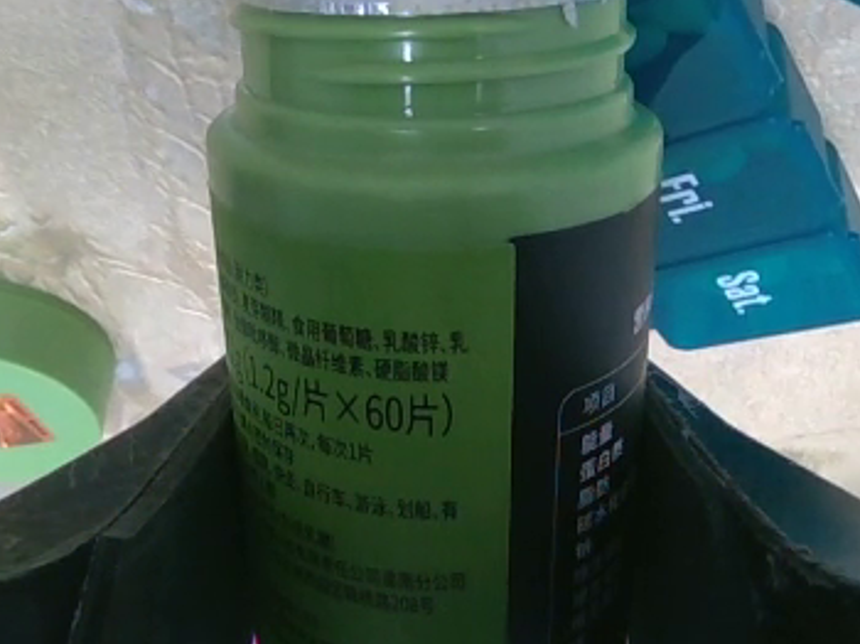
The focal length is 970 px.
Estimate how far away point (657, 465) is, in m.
0.10
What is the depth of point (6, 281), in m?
0.19
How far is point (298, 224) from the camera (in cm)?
8.7
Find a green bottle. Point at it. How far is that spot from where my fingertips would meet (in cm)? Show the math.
Where the fingertips would meet: at (442, 362), depth: about 14.9 cm
Green bottle: at (436, 158), depth: about 8.3 cm
Forward = object depth - fingertip depth = 8.3 - 14.9 = -6.6 cm
Right of the fingertips: about 0.0 cm
Down from the fingertips: about -2.5 cm
Total distance = sqrt(forward^2 + right^2 + down^2) = sqrt((-6.6)^2 + 0.0^2 + (-2.5)^2) = 7.1 cm
